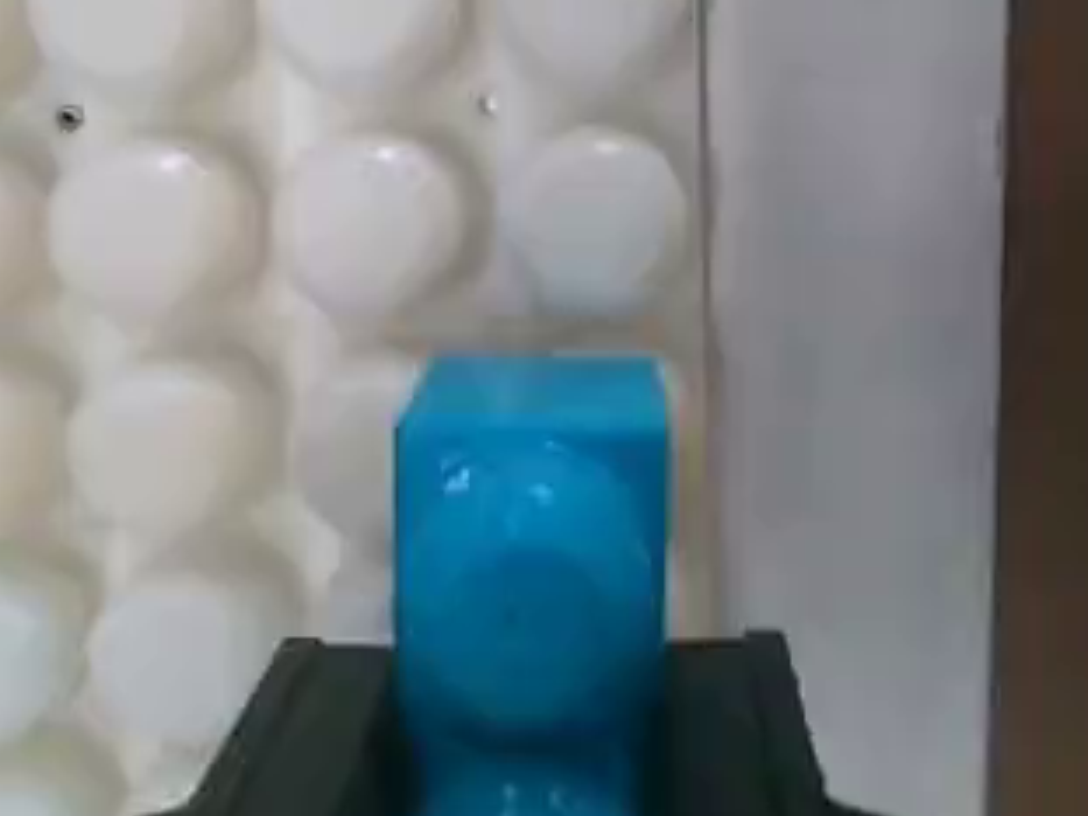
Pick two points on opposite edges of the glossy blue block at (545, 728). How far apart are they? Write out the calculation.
True span ~ 2.2 cm
Edges: (407, 728), (641, 728)
Span in the image = 641 - 407 = 234 px
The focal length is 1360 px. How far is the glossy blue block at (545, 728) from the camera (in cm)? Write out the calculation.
Distance from the camera = focal length * true span / span in the image = 1360 * 2.2 / 234 = 12.8 cm
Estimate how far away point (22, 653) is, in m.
0.20
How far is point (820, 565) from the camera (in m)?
0.22
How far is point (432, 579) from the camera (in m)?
0.13
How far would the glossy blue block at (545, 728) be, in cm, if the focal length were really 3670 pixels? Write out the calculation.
Distance from the camera = focal length * true span / span in the image = 3670 * 2.2 / 234 = 34.5 cm
